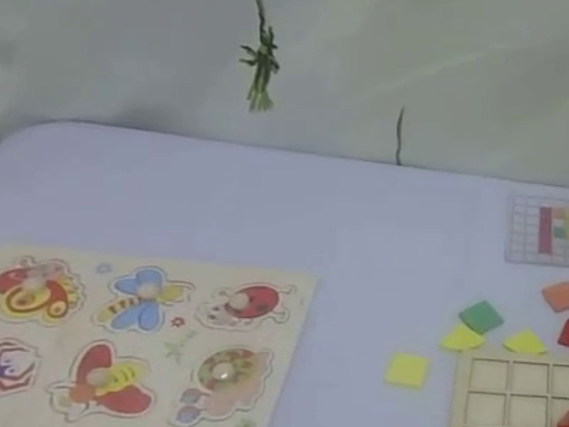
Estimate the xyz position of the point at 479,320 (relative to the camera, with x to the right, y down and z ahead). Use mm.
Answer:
(138, 90, 506)

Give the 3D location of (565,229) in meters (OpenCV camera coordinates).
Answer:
(0.234, 0.014, 0.567)

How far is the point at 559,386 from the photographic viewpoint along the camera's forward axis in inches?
17.81

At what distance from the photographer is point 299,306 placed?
21.15 inches

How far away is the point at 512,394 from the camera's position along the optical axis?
0.455 m

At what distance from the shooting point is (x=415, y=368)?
484 millimetres

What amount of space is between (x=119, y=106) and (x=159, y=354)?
0.274m

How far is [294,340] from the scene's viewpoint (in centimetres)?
51.8

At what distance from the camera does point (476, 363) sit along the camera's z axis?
47.8 cm

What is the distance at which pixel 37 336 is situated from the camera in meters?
0.547

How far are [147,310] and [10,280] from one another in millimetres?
97

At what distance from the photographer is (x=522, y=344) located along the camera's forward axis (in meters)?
0.484

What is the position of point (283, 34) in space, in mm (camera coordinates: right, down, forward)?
(2, -157, 594)

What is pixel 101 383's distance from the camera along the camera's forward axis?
512mm
